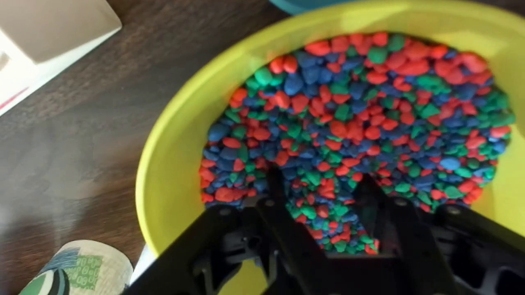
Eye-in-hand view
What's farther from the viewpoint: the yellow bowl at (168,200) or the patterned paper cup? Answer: From the camera's viewpoint, the farther of the yellow bowl at (168,200) and the patterned paper cup is the patterned paper cup.
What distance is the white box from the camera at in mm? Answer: The camera sees the white box at a depth of 98 mm.
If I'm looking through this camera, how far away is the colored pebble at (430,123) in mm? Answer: From where the picture was taken, the colored pebble at (430,123) is about 131 mm away.
